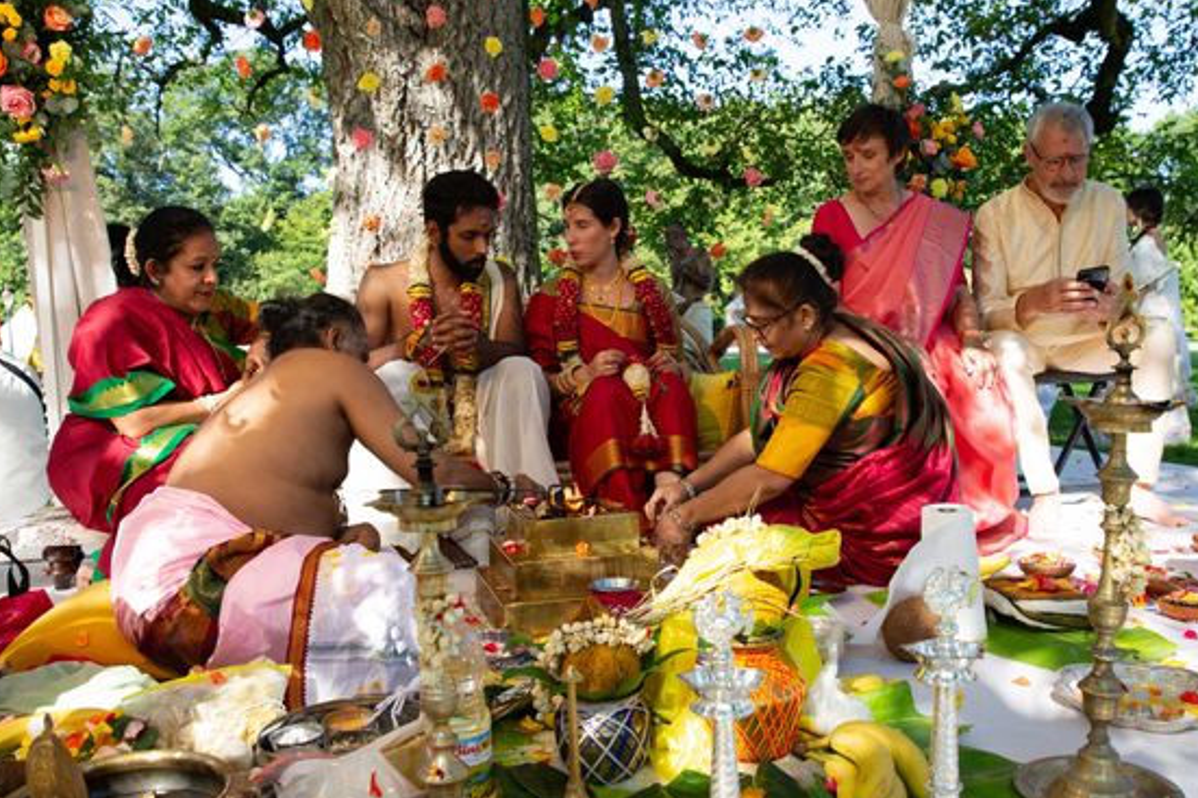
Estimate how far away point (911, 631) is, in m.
2.96
